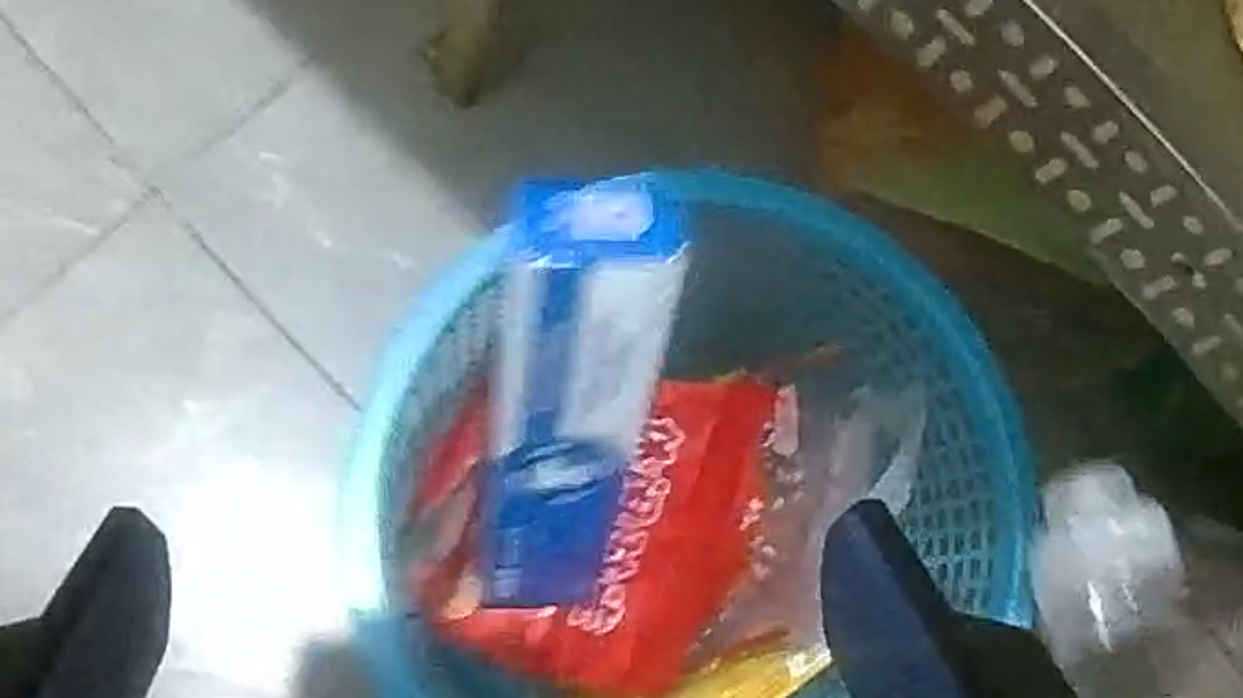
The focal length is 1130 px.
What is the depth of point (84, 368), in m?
0.558
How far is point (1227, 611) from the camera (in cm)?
51.8
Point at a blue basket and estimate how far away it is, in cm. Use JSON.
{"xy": [783, 278], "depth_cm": 43.0}
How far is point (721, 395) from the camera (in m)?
0.441
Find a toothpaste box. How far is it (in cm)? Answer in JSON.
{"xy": [600, 254], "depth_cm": 35.5}
